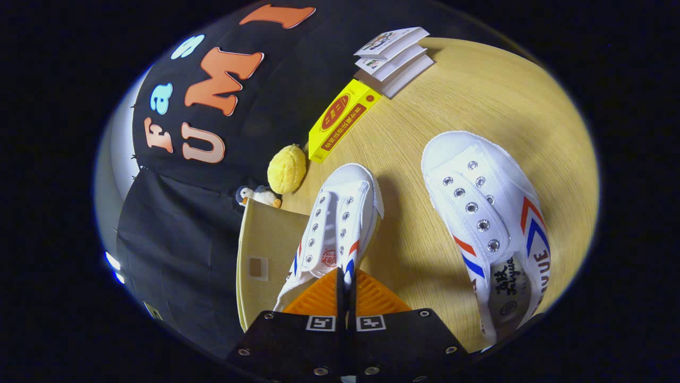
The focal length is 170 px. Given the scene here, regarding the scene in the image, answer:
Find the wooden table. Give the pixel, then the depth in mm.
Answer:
(425, 117), 219 mm

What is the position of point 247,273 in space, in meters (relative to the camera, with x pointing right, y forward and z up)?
(-0.123, 0.174, -0.107)

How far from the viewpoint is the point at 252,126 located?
2.225ft

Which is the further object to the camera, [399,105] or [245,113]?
[245,113]

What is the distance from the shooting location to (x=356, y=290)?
0.10m

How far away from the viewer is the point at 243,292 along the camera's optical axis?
153 mm

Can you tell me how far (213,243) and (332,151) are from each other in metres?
1.05

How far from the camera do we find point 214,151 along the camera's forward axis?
2.452 feet

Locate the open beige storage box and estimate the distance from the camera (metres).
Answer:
(260, 256), 0.203 metres

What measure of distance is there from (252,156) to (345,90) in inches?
26.46

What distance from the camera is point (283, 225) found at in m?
0.27

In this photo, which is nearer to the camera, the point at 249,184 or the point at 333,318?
the point at 333,318

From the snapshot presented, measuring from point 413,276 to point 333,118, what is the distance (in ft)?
1.45

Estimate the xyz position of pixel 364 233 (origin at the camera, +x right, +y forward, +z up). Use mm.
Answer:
(15, 141, -33)

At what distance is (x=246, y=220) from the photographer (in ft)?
0.74

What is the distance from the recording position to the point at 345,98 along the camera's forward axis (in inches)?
16.03

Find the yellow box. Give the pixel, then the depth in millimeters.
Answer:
(342,119), 378 millimeters

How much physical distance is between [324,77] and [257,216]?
63.4 cm

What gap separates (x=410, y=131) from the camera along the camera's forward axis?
24.0 centimetres

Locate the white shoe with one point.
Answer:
(486,213)
